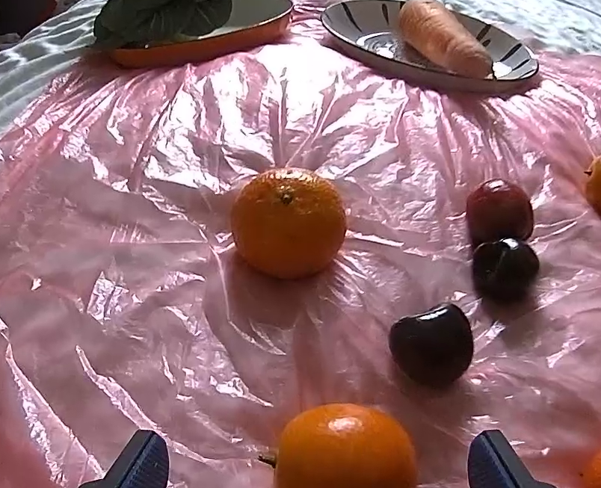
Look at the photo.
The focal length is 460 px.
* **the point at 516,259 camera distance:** 168 mm
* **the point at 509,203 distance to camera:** 186 mm
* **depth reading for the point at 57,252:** 172 mm
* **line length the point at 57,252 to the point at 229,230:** 73 mm
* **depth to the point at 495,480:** 83 mm
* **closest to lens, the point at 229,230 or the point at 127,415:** the point at 127,415
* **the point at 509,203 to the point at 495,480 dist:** 133 mm
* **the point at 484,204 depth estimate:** 188 mm
